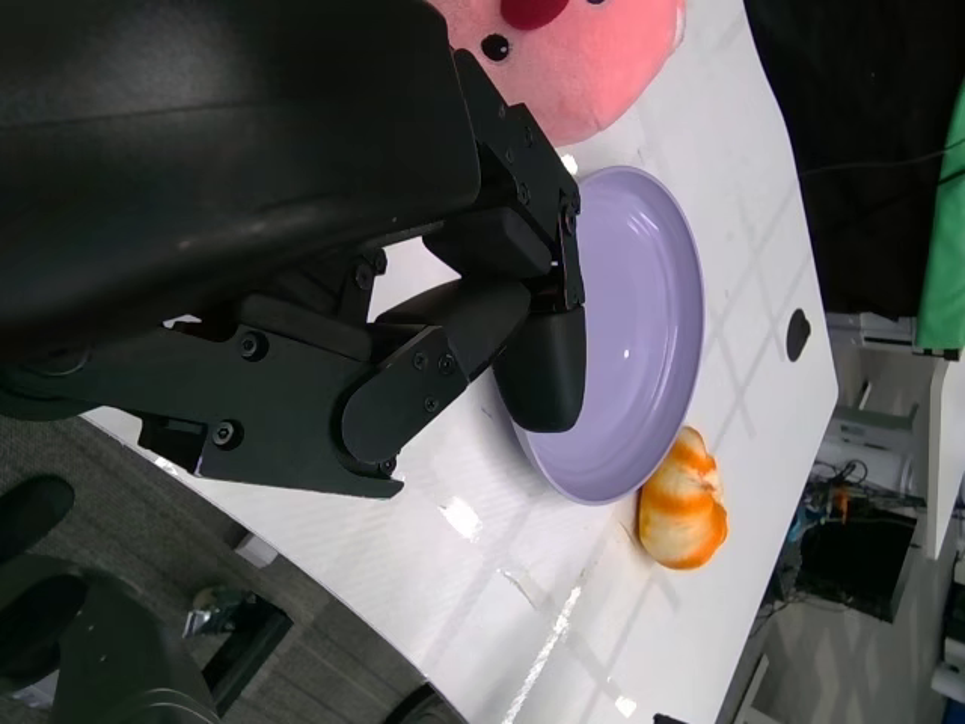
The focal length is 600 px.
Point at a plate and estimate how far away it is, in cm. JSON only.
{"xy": [643, 325], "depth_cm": 41.5}
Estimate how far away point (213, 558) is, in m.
0.923
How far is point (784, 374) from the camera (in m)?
0.654
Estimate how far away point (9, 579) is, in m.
0.555
